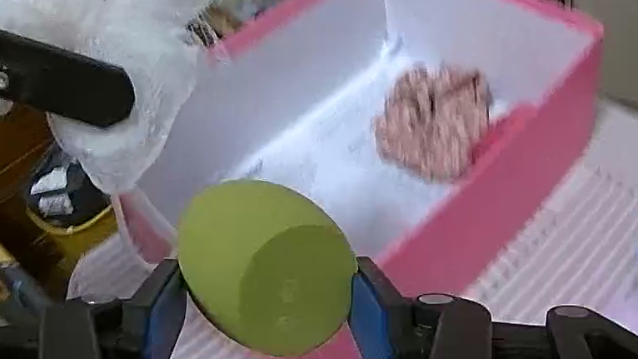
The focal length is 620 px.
Question: For a 60 mm opening, is the green egg-shaped sponge narrow enough? Return a boolean.
Answer: True

